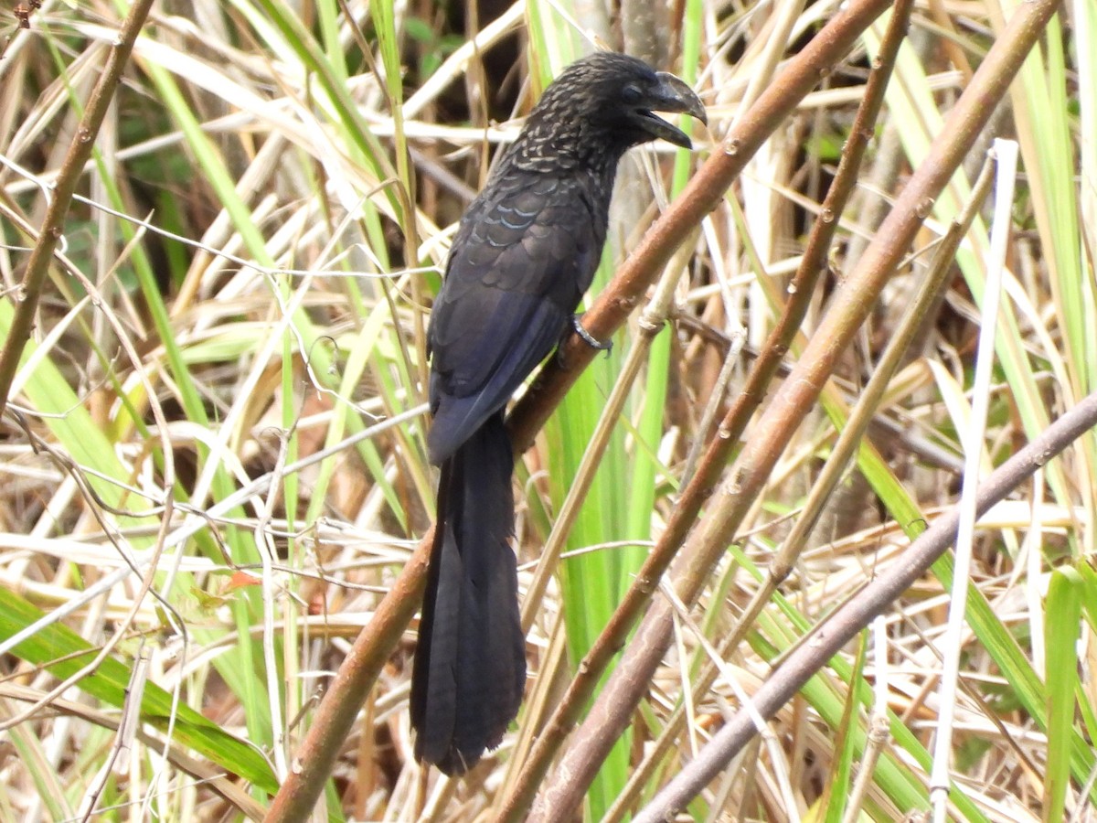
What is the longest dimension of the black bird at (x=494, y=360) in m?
about 0.310 meters

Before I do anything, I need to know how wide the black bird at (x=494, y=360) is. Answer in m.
about 0.067 meters

